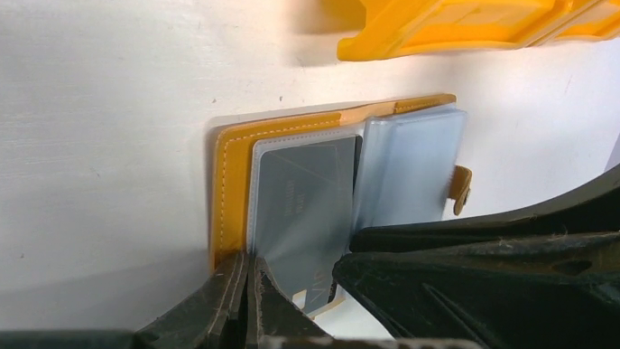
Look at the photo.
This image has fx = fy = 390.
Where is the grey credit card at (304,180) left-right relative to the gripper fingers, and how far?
Right by 2.1cm.
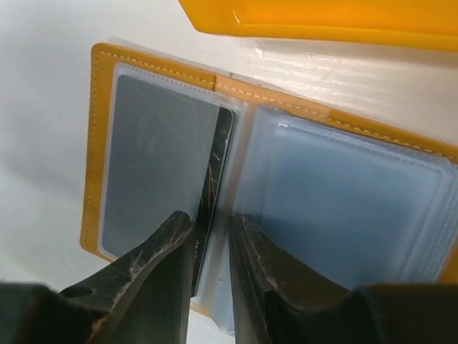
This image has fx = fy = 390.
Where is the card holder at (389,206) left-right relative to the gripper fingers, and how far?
Right by 5.6cm.
